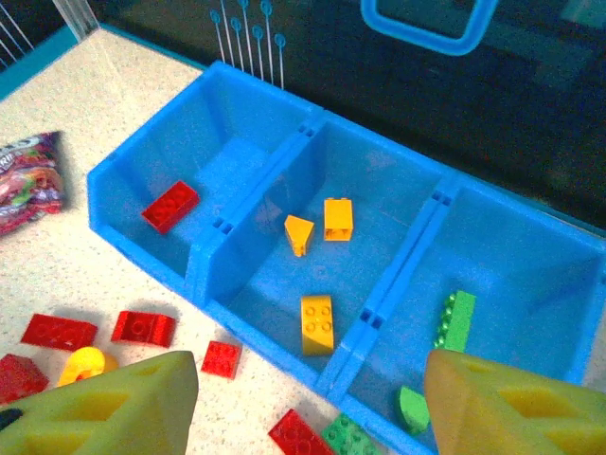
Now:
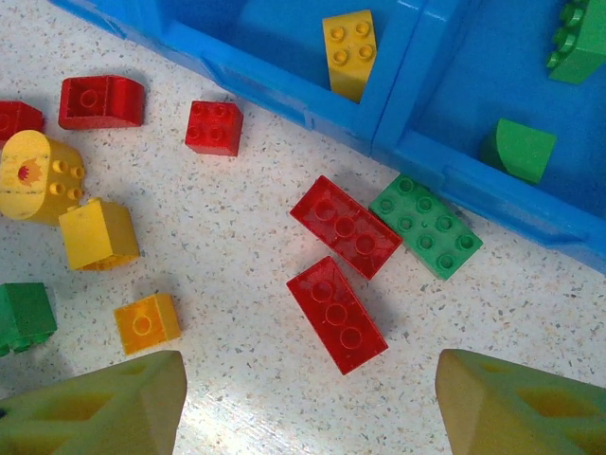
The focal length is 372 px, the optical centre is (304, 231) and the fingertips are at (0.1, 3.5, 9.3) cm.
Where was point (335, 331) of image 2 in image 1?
out of view
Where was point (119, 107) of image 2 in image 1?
[158, 337]
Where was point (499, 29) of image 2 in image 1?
[406, 318]
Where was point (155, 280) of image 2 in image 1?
out of view
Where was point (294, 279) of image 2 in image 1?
out of view
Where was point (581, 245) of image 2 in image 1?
out of view
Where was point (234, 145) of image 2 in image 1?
[233, 372]
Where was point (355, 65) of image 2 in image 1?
[318, 334]
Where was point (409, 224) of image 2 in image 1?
[346, 449]
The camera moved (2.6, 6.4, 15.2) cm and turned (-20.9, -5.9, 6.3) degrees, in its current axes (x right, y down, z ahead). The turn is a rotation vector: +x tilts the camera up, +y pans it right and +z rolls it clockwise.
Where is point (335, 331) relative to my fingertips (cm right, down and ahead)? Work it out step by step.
Same point in image 1: out of view, so can't triangulate
Depth by eye ≈ 22.1 cm
Right of the camera = (x − centre x) × depth ÷ focal length = (335 − 304) × 22.1 ÷ 372 = 1.8 cm
Down from the camera = (y − centre y) × depth ÷ focal length = (331 − 231) × 22.1 ÷ 372 = 5.9 cm
From the fingertips = (right, down, depth) − fingertips = (1.8, 5.9, 22.1) − (0.1, 3.5, 9.3) = (1.7, 2.4, 12.8) cm
Between the fingers? no
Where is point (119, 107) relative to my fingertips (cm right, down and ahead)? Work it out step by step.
Same point in image 1: (158, 337)
Lens distortion: small
With the camera's turn undone = (158, 337) rotated by (20.9, 5.9, -6.3) degrees = (210, 210)
Parallax in y = 210 − 107 = 103 px
Pixels from centre = 210 − 231 = -21 px
Depth = (focal length × move down − pixels from centre × move ahead) ÷ parallax = (372 × 6.4 − (-21) × 15.2) ÷ 103 = (2380.8 − (-319.2)) ÷ 103 = 2700 ÷ 103 = 26.2 cm
Right of the camera ≈ -13.2 cm
Down from the camera ≈ -8.8 cm
From the fingertips = (right, down, depth) − fingertips = (-13.2, -8.8, 26.2) − (0.1, 3.5, 9.3) = (-13.3, -12.3, 16.9) cm
Between the fingers? no
